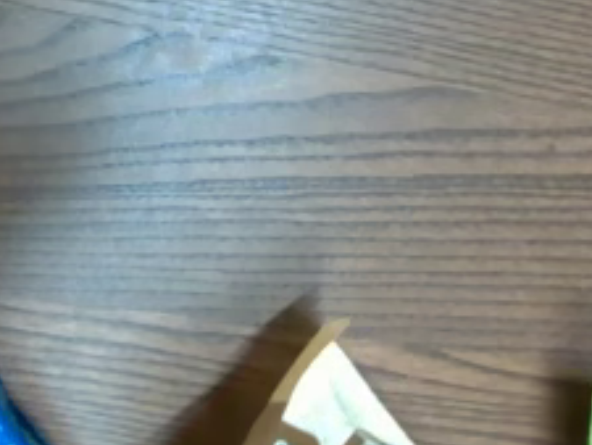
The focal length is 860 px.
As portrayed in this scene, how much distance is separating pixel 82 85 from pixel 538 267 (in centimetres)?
23.1

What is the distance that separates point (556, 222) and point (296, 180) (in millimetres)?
131

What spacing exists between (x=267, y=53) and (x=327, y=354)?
0.134 meters

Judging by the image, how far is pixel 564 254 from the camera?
432 mm

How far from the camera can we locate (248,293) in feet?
1.261

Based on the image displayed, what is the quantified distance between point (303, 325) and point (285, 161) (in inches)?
2.96

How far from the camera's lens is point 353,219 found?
1.294 ft

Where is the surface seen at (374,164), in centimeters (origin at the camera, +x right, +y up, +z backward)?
(3.4, 2.6, -39.3)

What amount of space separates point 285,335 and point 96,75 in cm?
14.4

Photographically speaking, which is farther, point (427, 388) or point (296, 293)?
point (427, 388)

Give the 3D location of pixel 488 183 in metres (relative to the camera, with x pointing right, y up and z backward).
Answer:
(0.086, 0.019, -0.412)

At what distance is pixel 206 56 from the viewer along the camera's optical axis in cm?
36.0

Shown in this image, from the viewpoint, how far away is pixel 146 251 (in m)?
0.366

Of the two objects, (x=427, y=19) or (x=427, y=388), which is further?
(x=427, y=388)

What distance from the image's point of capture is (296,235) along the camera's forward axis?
0.387m

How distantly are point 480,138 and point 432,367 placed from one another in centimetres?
10.9

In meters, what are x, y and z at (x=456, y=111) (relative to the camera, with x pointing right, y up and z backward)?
(0.071, 0.051, -0.401)

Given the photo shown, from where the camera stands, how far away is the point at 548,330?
436 mm

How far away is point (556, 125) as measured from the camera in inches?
16.46

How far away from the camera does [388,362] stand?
0.412m
